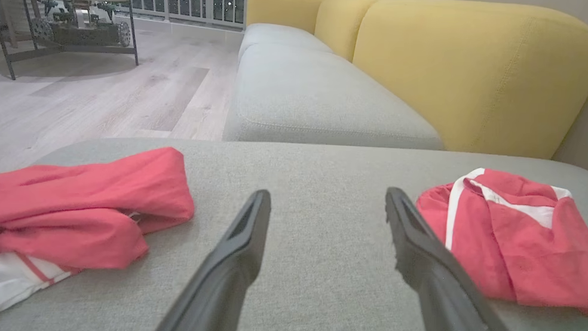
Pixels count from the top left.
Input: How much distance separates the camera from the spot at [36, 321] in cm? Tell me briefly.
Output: In this image, the depth of the spot at [36, 321] is roughly 21.3 centimetres.
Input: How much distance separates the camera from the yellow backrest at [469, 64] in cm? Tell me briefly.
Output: In this image, the depth of the yellow backrest at [469, 64] is roughly 68.0 centimetres.
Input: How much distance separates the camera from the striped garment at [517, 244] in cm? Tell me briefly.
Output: In this image, the depth of the striped garment at [517, 244] is roughly 24.5 centimetres.
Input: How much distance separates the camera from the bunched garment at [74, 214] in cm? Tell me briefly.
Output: In this image, the depth of the bunched garment at [74, 214] is roughly 23.4 centimetres.
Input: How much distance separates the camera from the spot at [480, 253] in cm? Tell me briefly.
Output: In this image, the depth of the spot at [480, 253] is roughly 24.8 centimetres.
